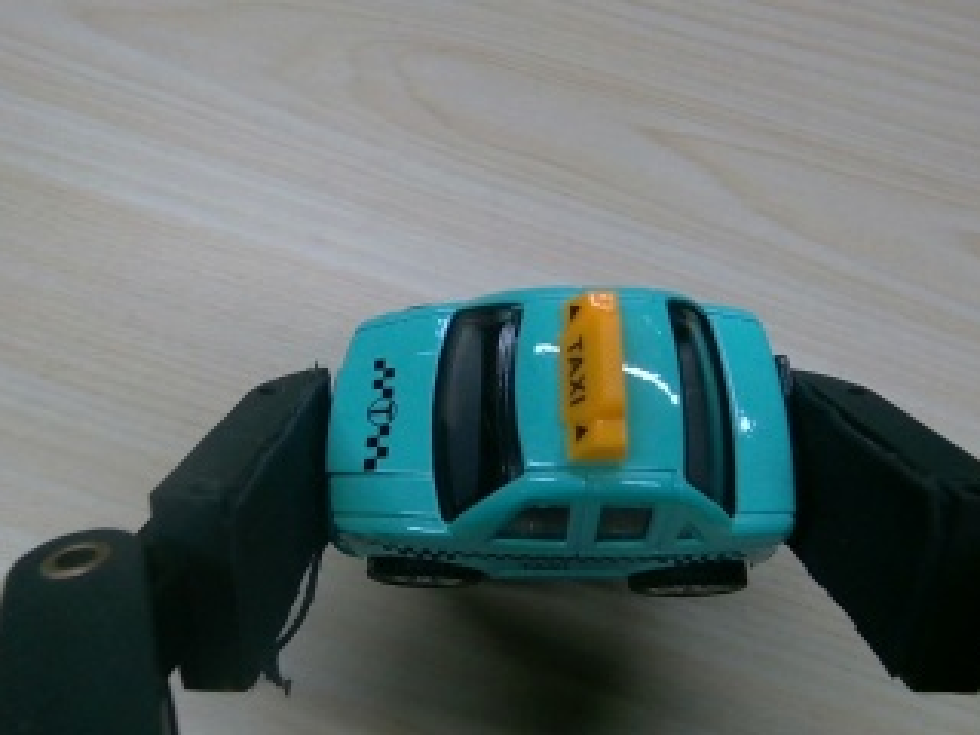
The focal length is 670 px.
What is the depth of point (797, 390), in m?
0.084
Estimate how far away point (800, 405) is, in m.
0.083
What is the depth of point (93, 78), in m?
0.173
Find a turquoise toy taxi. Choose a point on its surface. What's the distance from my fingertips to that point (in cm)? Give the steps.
Where the fingertips would meet: at (547, 405), depth ~ 11.2 cm
Turquoise toy taxi: at (558, 445), depth ~ 7.0 cm
Forward = object depth - fingertip depth = 7.0 - 11.2 = -4.2 cm
Right of the fingertips ~ -0.2 cm
Down from the fingertips ~ 0.2 cm
Total distance = sqrt(forward**2 + right**2 + down**2) = sqrt((-4.2)**2 + (-0.2)**2 + 0.2**2) = 4.2 cm
